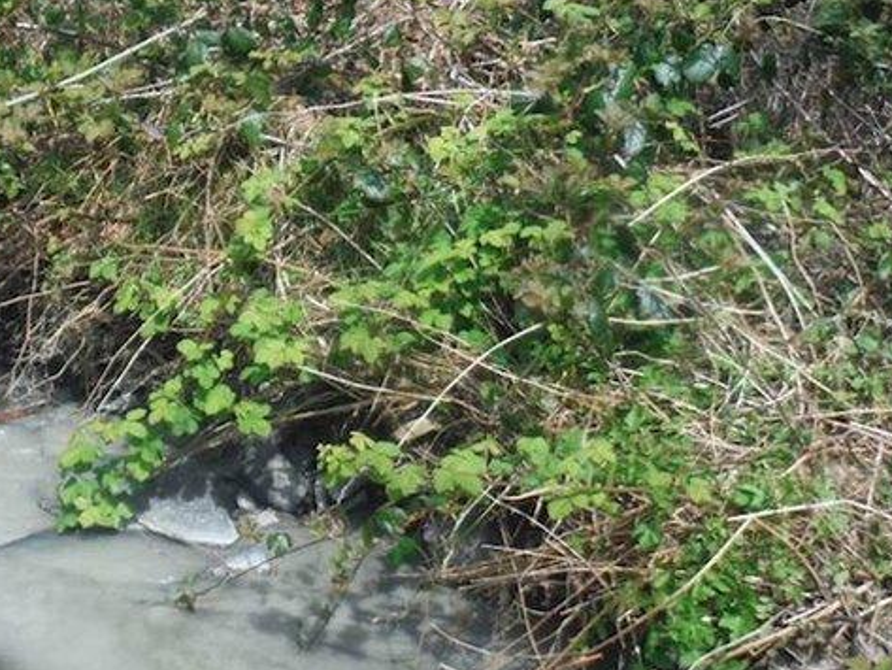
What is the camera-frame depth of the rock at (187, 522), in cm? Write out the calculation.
Opposite edges: (136, 516), (236, 523)
Actual size across the view ≈ 26.0 cm
Size in pixels = √((236 − 136)² + (523 − 516)²) = 100 px
Focal length ≈ 1680 px
Distance from the camera = focal length × actual size / size in pixels = 1680 × 26.0 / 100 = 436.8 cm
